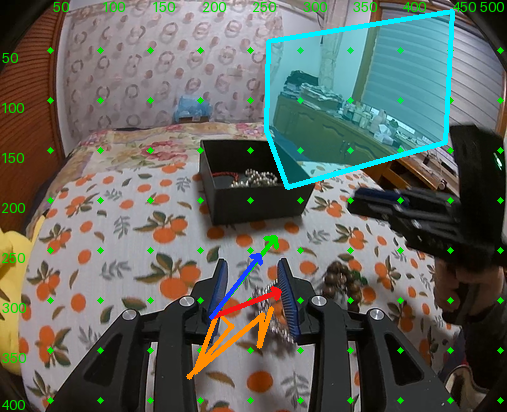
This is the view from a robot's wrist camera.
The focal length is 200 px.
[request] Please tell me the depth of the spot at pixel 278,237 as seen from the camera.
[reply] approx. 0.236 m
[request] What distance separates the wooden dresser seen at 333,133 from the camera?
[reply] approx. 1.447 m
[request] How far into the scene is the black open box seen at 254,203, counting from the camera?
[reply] approx. 0.222 m
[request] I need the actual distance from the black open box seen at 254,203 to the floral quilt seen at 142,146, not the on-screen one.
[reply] approx. 1.075 m
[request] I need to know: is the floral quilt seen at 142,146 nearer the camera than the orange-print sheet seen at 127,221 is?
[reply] no
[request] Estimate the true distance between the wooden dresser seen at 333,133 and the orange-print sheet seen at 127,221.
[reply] approx. 1.653 m
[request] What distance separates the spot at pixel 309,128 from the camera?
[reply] approx. 1.694 m
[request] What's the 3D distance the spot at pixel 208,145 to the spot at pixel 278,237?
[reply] approx. 0.172 m
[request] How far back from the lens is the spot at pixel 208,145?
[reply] approx. 0.278 m
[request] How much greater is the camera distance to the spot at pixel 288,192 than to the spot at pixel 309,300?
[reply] approx. 0.151 m
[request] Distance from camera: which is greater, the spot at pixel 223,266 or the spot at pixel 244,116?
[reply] the spot at pixel 244,116
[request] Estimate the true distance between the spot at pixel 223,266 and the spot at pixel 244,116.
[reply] approx. 2.197 m
